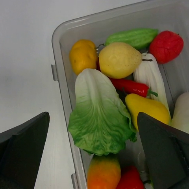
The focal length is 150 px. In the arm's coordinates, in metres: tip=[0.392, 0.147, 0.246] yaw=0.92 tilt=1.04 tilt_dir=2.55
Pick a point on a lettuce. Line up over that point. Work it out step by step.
Lettuce: at (100, 114)
Spot straight below the gripper: (101, 118)
Offset right in the picture ≈ 0.000 m
Offset up in the picture ≈ 0.007 m
Picture right, in the arm's axes = (cos(yaw), sin(yaw)) = (cos(0.92), sin(0.92)) = (0.606, 0.796)
Picture up, in the arm's axes = (-sin(yaw), cos(yaw)) = (-0.796, 0.606)
Move = offset right × picture right + offset up × picture up = 0.000 × (0.606, 0.796) + 0.007 × (-0.796, 0.606) = (-0.006, 0.004) m
Goal = tip + move = (0.392, 0.147) + (-0.006, 0.004) = (0.386, 0.151) m
Distance to move = √((-0.006)² + 0.004²) = 0.007 m
Lined up before moving (within 0.02 m)? 0.007 < 0.02, so yes
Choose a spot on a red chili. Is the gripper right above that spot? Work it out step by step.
Red chili: at (130, 87)
Spot straight below the gripper: (101, 118)
Offset right in the picture ≈ 0.060 m
Offset up in the picture ≈ 0.065 m
Picture right, in the arm's axes = (cos(yaw), sin(yaw)) = (cos(0.92), sin(0.92)) = (0.606, 0.796)
Picture up, in the arm's axes = (-sin(yaw), cos(yaw)) = (-0.796, 0.606)
Move = offset right × picture right + offset up × picture up = 0.060 × (0.606, 0.796) + 0.065 × (-0.796, 0.606) = (-0.015, 0.087) m
Goal = tip + move = (0.392, 0.147) + (-0.015, 0.087) = (0.377, 0.234) m
Distance to move = √((-0.015)² + 0.087²) = 0.088 m
Lined up (within 0.02 m)? 0.088 ≥ 0.02, so no
